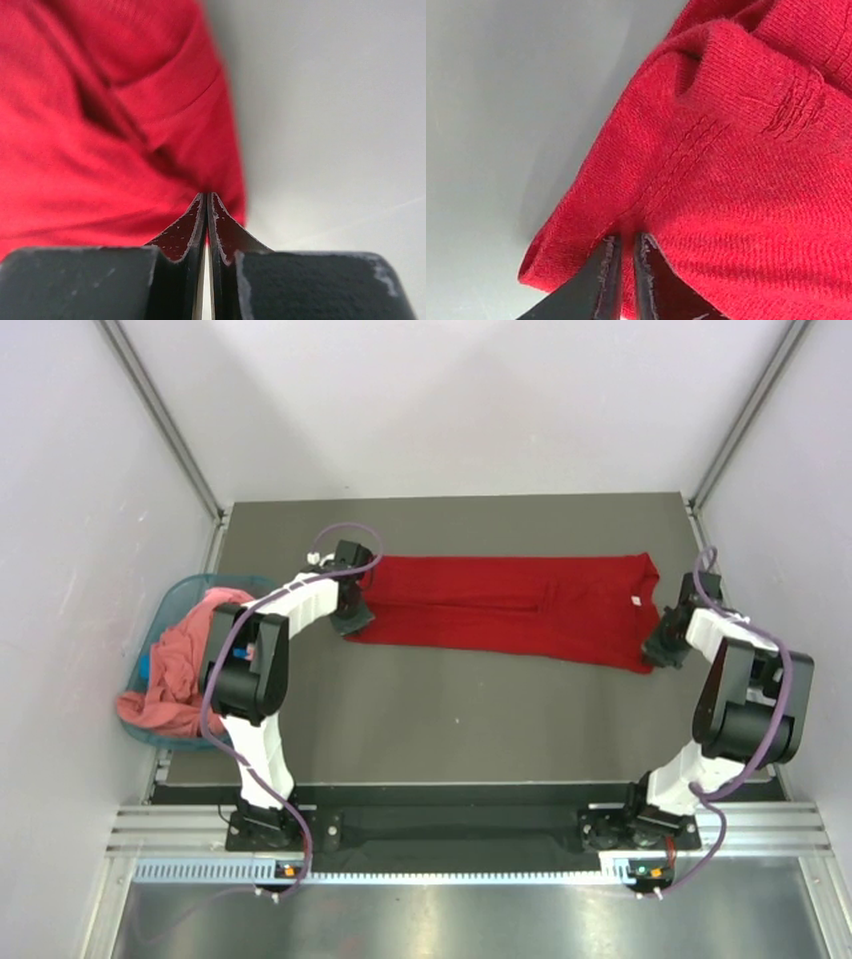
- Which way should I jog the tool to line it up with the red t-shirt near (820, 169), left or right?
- right
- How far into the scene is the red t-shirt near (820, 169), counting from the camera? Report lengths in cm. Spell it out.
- fourteen centimetres
